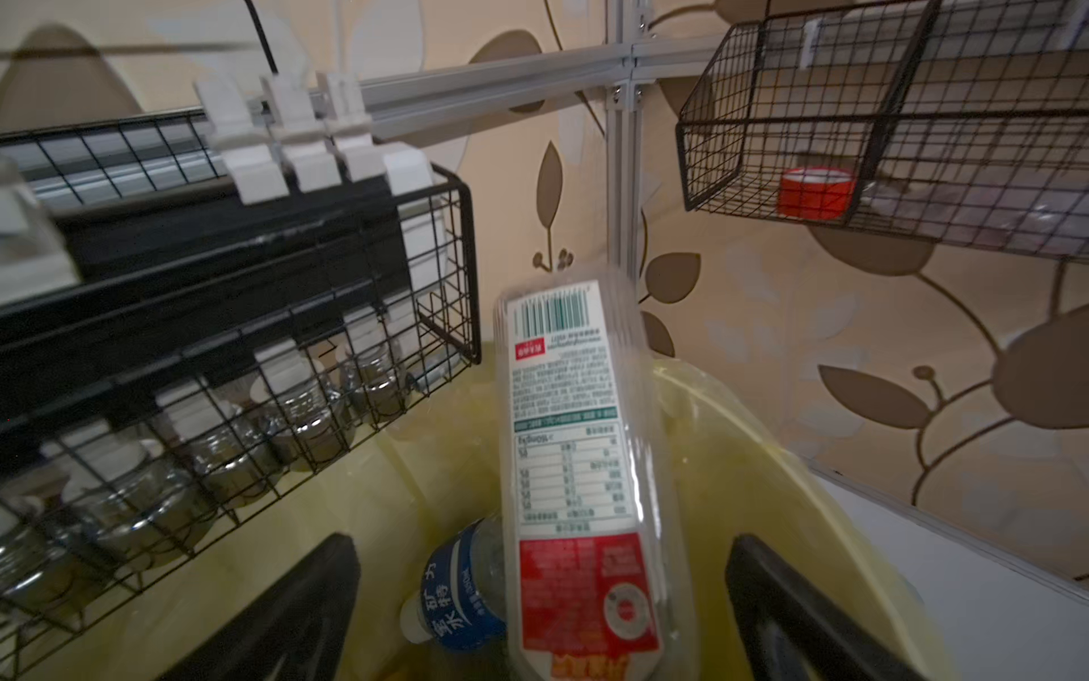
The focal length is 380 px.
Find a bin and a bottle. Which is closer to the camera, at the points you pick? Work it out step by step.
Bin: at (410, 488), depth ≈ 24.8 cm
Bottle: at (236, 464), depth ≈ 12.4 cm
Comparison: 12.4 < 24.8
Closer: bottle
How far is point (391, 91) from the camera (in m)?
0.257
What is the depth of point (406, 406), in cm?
16.4
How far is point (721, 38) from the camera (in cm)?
36.3
